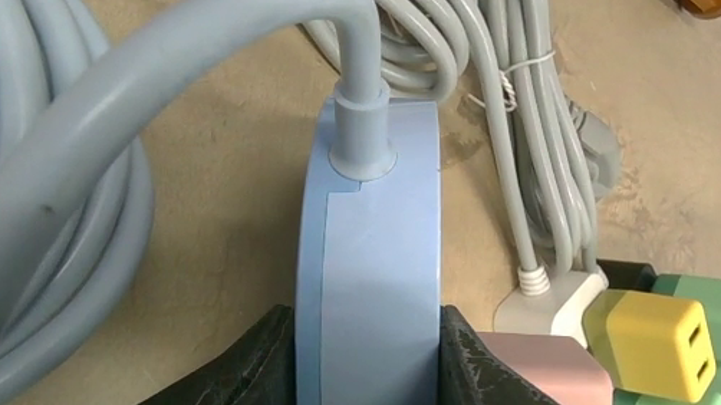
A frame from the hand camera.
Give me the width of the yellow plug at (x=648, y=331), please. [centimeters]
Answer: The yellow plug at (x=648, y=331): about 5.2 cm.
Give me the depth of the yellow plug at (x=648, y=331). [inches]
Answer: Estimated at 10.0 in.
